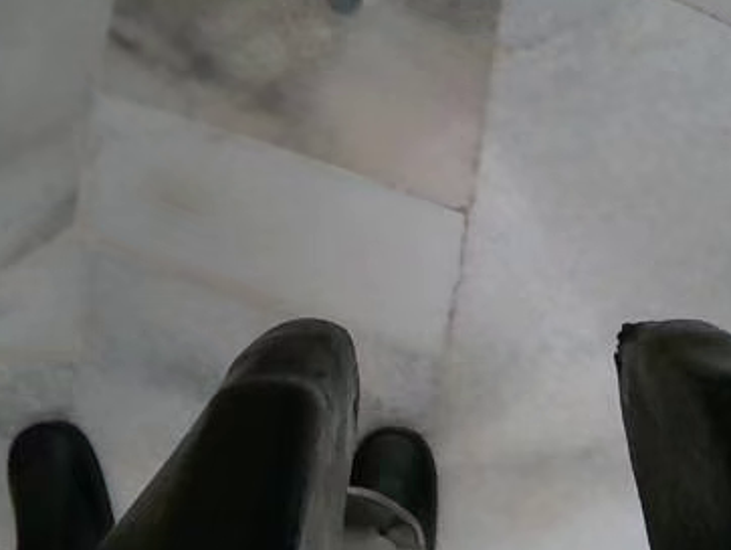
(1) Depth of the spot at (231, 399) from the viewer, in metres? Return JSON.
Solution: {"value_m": 0.075}
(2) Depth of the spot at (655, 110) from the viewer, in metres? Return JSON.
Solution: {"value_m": 0.622}
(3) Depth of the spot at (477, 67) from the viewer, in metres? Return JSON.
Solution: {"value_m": 0.640}
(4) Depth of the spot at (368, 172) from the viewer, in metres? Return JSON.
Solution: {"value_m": 0.648}
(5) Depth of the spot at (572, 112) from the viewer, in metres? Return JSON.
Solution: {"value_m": 0.630}
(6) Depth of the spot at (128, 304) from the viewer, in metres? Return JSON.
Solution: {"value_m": 0.669}
